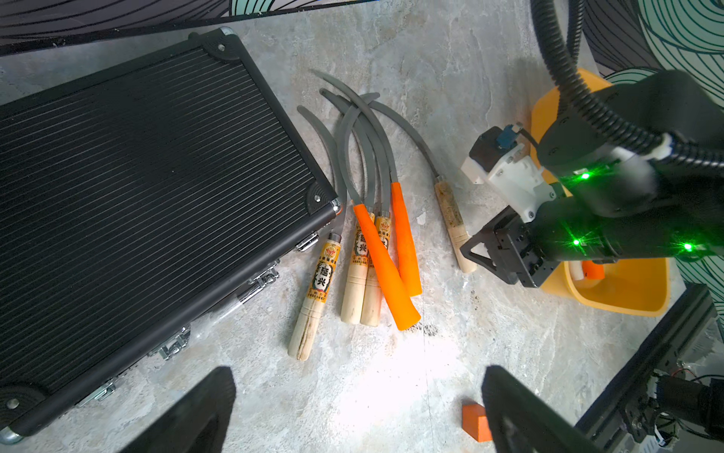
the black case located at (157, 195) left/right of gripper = left
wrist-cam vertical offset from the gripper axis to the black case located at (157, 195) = 0.016 metres up
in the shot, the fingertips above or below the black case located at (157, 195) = below
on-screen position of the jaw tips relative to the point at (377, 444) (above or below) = above
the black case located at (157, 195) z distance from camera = 0.215 metres
